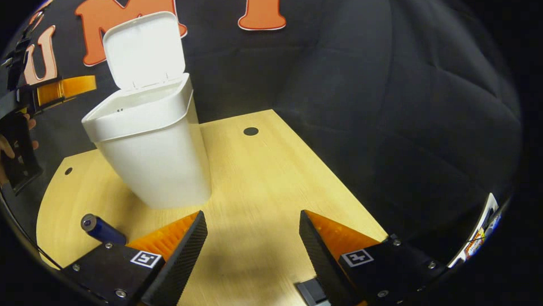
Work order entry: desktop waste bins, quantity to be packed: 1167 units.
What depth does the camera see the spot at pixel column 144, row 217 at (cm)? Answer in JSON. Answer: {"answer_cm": 33.4}
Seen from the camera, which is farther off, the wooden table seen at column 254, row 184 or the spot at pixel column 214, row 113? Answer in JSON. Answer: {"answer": "spot at pixel column 214, row 113"}
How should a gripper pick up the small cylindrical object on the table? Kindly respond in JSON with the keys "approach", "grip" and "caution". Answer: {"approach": "Align the fingers with the two long sides of the cylinder", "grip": "Close gently around the middle of its body", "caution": "Prevent it from rolling and avoid striking nearby objects"}
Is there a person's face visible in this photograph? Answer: No, no person's face is visible in the photograph.
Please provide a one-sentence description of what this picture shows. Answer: A wide-angle view past two gripper fingers with orange pads shows a light wooden table holding an open white bin and a small dark blue cylinder, with dark fabric and orange letters behind.
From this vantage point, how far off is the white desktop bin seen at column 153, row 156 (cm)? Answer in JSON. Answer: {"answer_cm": 25.9}
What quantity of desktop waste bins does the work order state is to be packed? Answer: 1167 units
